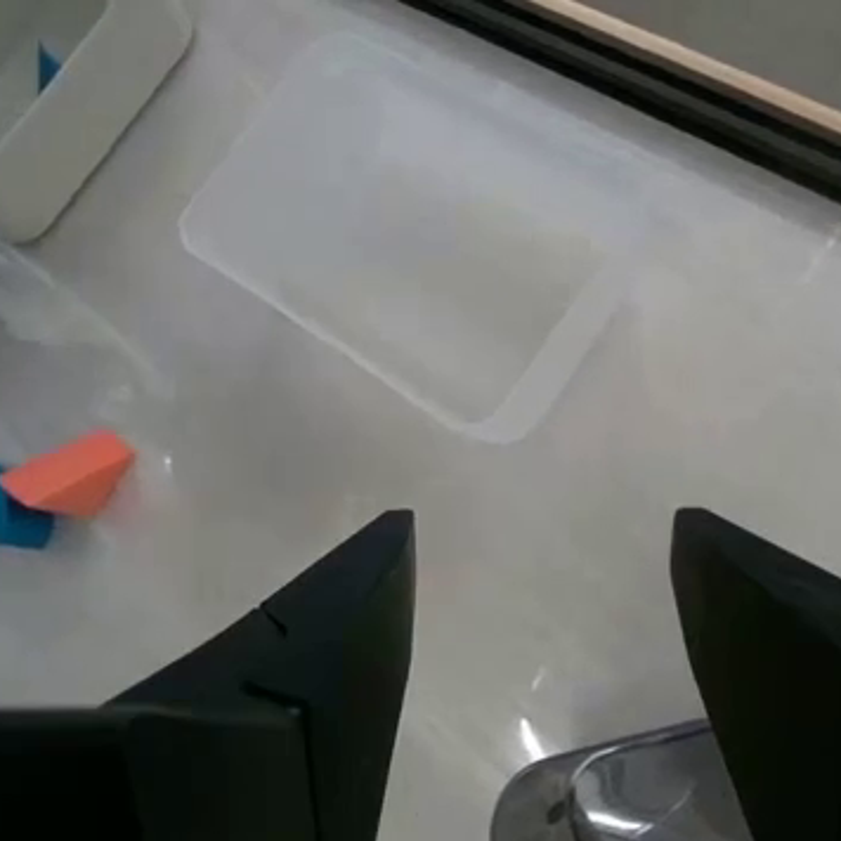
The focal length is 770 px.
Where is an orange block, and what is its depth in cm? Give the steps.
Pixel: (64, 483)
Endpoints: (59, 449), (88, 516)
Apparent size = sqrt((88 - 59)**2 + (516 - 449)**2) = 73 px
Actual size ~ 3.7 cm
Depth = focal length * actual size / apparent size = 770 * 3.7 / 73 = 39.0 cm
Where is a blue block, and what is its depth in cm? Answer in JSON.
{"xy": [12, 523], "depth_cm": 37.9}
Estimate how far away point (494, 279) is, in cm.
37.7
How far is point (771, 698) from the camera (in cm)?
7.9
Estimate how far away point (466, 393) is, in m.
0.36
